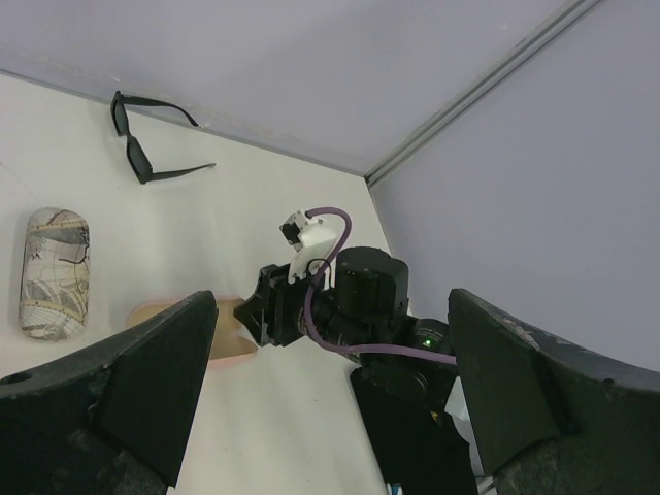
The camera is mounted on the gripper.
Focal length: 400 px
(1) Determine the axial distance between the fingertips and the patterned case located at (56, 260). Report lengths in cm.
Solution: about 18.8 centimetres
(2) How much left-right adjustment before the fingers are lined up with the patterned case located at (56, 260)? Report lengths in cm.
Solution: left by 30.2 centimetres
